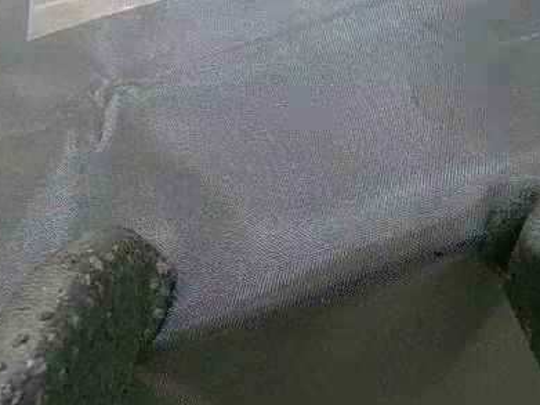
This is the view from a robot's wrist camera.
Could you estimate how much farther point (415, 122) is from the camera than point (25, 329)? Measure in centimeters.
5.0 centimetres.
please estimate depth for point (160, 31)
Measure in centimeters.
15.8 centimetres.
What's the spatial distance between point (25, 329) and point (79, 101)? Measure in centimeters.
9.1 centimetres.
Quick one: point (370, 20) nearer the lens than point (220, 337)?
No.
